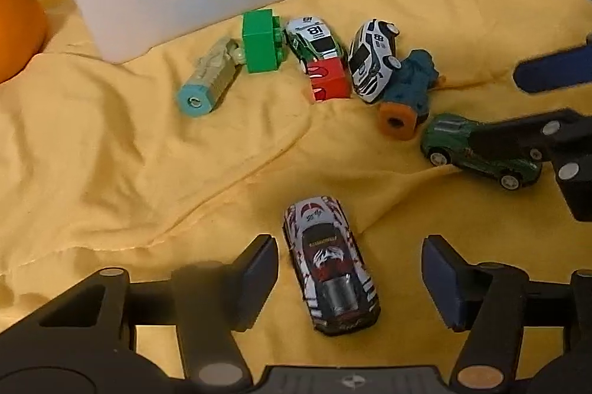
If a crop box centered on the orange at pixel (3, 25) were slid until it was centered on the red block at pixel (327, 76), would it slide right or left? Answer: right
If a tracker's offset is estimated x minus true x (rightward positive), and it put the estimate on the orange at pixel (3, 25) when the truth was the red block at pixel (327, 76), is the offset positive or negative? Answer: negative
